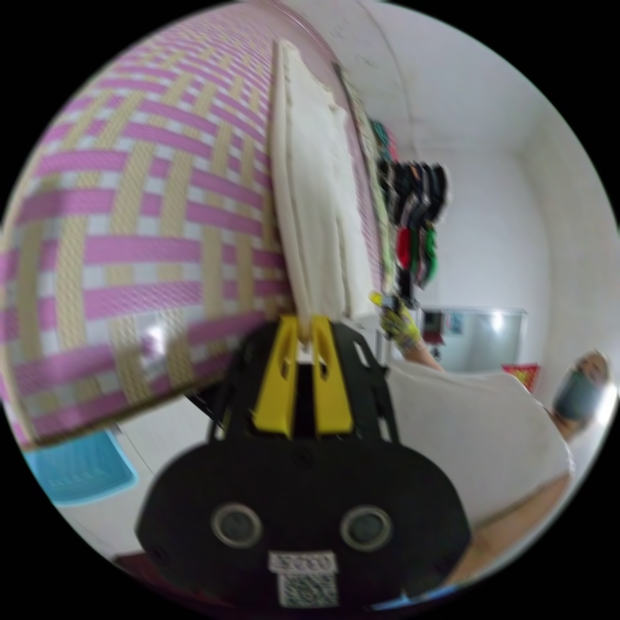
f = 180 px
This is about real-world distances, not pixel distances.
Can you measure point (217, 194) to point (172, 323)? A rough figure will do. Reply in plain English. Looks like 9 cm.
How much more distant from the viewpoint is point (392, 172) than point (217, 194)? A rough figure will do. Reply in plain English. That's about 72 cm.
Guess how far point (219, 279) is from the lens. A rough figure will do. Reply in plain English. Around 11 cm.
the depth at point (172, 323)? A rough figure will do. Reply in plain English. 8 cm or so.
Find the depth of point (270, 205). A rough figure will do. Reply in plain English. Maybe 15 cm.
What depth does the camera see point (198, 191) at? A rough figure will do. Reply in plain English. Its depth is about 9 cm.
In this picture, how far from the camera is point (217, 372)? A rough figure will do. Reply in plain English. I'd estimate 11 cm.
